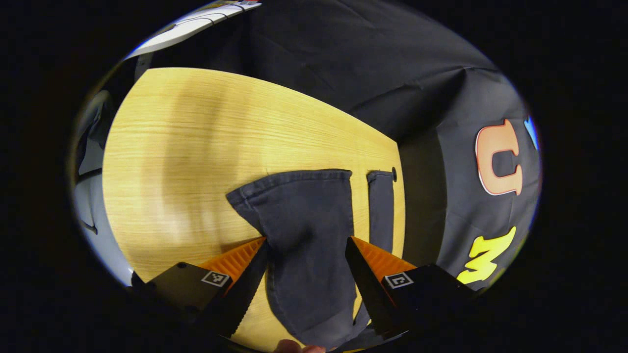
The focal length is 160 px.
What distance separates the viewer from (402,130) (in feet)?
1.707

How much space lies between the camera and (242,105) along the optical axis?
0.462 ft

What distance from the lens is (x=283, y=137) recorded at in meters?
0.176

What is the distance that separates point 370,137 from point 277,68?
506 millimetres

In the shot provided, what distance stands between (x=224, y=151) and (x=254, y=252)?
10.4 cm

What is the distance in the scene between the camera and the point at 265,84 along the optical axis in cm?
16.3

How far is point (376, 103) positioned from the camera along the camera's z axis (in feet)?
1.825

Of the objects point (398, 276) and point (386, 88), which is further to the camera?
point (386, 88)

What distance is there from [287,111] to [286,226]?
0.160m

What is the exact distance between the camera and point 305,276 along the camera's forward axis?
163 mm

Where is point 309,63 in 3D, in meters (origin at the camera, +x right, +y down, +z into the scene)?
(-0.016, -0.514, 0.450)

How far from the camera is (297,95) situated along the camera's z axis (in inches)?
7.86

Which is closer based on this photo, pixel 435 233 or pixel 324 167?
pixel 324 167

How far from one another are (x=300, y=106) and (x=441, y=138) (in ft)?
1.600

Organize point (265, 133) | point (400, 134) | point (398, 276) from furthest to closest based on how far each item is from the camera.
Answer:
point (400, 134) → point (265, 133) → point (398, 276)

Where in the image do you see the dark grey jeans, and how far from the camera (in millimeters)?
(306,220), 179 millimeters

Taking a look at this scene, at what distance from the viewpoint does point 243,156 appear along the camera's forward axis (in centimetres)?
14.0

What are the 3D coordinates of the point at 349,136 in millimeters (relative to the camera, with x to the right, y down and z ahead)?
(68, -93, 281)

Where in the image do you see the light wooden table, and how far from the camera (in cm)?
(196,147), 10.7 cm
